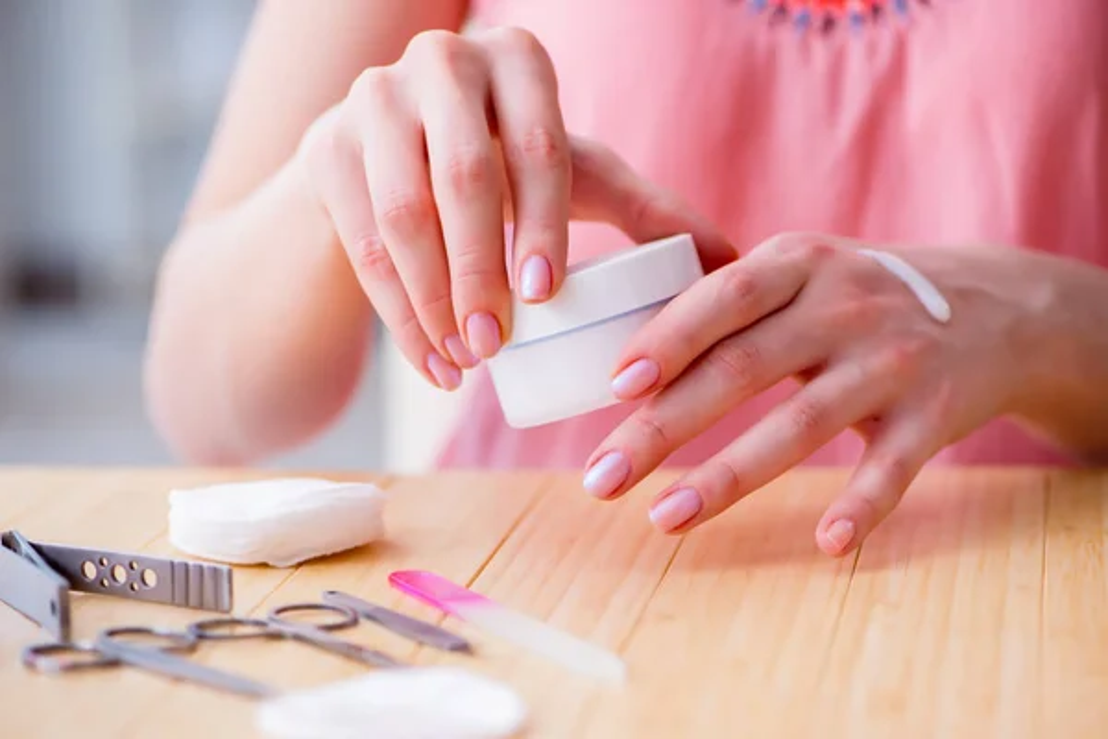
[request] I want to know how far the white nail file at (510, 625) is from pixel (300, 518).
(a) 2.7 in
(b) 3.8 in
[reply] b
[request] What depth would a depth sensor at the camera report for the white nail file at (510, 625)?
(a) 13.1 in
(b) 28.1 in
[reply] b
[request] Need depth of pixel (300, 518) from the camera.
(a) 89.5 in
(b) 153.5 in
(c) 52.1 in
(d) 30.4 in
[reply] d
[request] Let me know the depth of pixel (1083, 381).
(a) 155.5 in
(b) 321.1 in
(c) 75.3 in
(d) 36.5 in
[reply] d
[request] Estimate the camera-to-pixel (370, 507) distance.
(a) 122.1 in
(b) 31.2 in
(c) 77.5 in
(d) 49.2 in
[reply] b
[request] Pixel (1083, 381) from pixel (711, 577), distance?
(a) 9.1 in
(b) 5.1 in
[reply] a
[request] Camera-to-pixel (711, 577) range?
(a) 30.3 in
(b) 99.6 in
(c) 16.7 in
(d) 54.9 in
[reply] a
